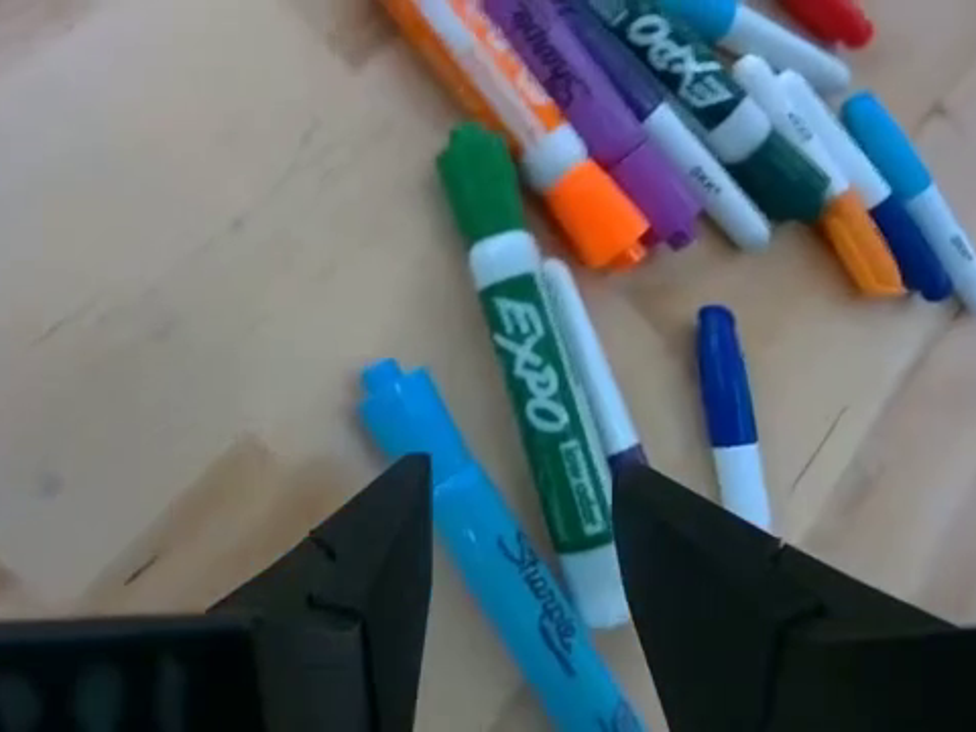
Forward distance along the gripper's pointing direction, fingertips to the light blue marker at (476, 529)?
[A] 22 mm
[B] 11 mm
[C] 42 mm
[A] 22 mm
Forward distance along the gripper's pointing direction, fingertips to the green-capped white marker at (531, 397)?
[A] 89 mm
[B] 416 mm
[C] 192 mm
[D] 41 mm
[D] 41 mm
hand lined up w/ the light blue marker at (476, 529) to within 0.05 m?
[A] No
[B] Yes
[B] Yes
